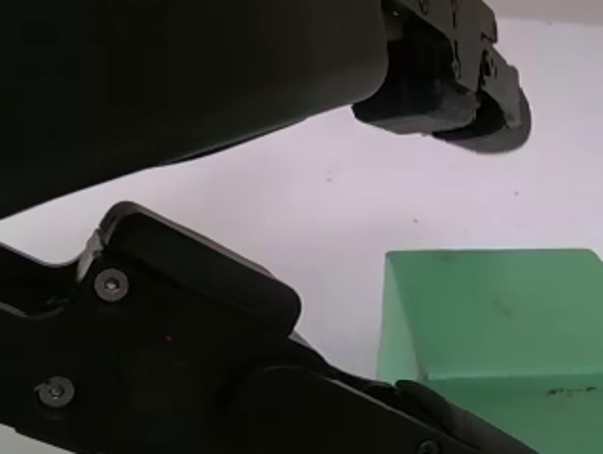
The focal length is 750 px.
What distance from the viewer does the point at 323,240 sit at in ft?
0.916

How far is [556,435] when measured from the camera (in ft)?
0.472

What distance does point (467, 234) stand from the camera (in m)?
0.284

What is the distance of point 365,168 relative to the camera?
0.330 metres

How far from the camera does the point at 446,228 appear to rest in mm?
287

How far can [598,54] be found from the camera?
437 mm

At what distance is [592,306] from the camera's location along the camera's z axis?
155mm

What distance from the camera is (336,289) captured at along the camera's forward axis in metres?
0.252
